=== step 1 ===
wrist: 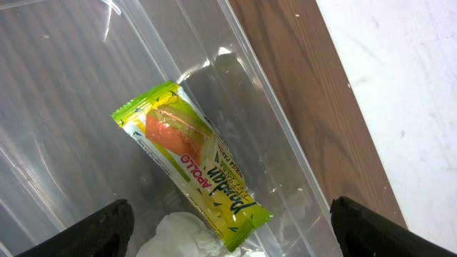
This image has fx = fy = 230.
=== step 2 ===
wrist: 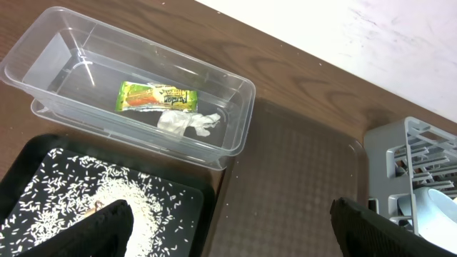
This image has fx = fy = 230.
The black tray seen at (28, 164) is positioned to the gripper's left.
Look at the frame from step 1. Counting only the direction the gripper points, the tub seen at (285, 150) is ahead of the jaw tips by 15.6 cm.
